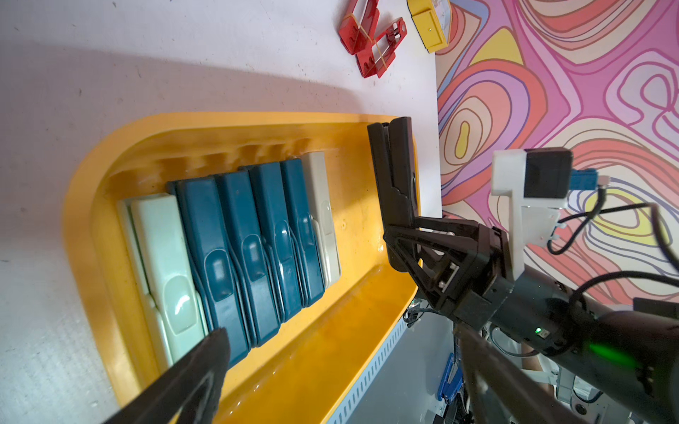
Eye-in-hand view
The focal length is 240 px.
The lateral shift required before the jaws line up with the yellow storage box at (295, 376) is 0.045m to the left.
Seen from the camera, the yellow storage box at (295, 376) lies at a depth of 0.240m.
